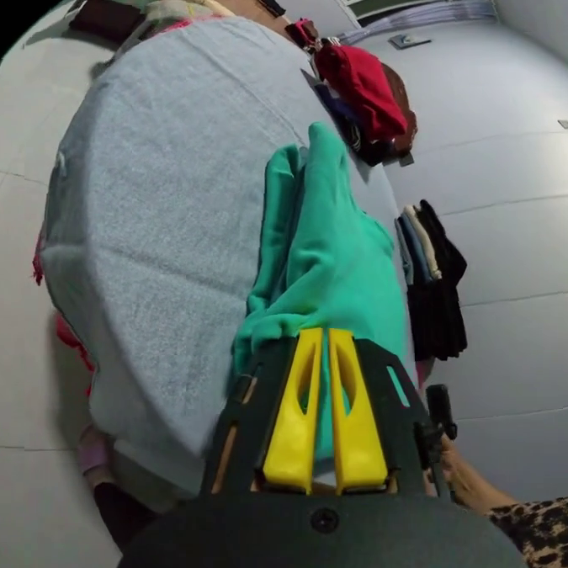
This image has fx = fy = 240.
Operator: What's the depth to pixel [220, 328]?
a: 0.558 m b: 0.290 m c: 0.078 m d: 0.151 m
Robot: d
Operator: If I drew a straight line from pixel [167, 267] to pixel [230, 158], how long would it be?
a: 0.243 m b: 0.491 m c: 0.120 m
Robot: c
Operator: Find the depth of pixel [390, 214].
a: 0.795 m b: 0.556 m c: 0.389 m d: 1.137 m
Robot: a
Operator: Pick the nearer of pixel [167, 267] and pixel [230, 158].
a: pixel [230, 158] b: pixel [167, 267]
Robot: b
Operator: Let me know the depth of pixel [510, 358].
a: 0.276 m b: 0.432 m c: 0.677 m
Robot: c
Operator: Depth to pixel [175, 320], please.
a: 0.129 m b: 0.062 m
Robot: a
